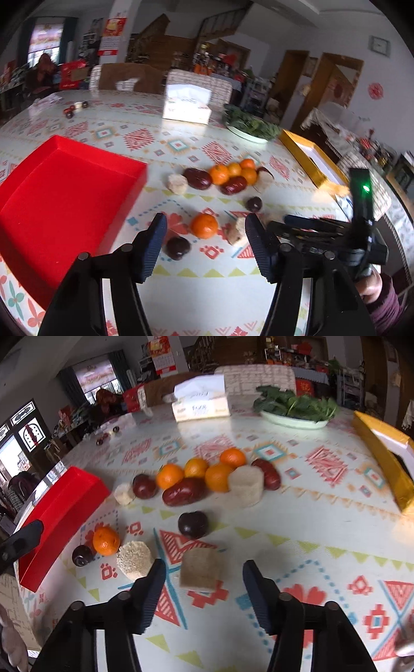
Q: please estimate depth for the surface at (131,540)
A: 17.4 cm
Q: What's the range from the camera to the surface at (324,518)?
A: 14.4 cm
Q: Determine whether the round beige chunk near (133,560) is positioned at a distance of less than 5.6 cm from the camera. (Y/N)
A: N
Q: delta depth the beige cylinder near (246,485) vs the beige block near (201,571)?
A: 3.8 cm
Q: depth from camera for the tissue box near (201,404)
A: 35.2 cm
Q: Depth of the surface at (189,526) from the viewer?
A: 14.5 cm
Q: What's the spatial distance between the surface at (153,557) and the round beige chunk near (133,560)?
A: 2.6 cm
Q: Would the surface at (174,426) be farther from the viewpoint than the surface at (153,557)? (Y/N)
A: Y
